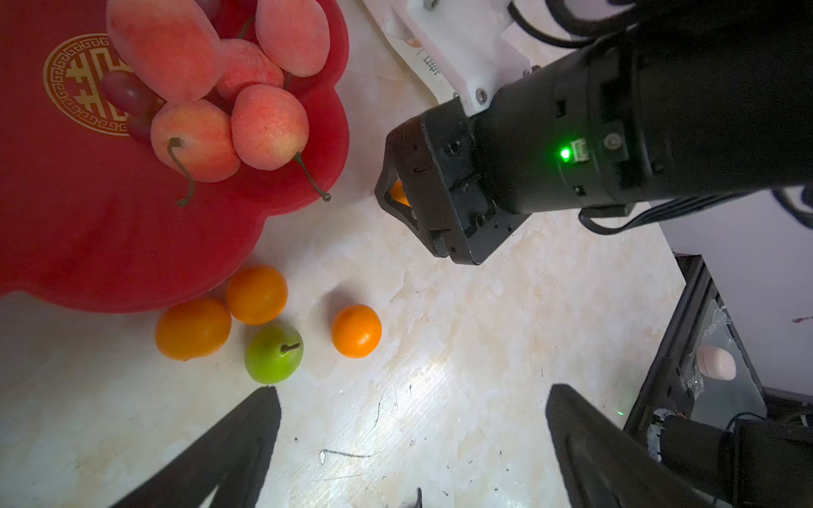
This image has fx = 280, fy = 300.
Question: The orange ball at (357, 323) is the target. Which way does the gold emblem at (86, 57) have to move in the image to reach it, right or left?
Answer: Right.

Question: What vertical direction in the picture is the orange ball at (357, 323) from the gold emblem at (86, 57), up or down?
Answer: Down.

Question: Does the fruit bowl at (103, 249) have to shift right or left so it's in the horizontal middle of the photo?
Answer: Right.

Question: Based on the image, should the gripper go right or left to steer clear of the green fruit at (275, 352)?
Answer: Right.

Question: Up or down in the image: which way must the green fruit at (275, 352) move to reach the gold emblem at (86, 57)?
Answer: Up.

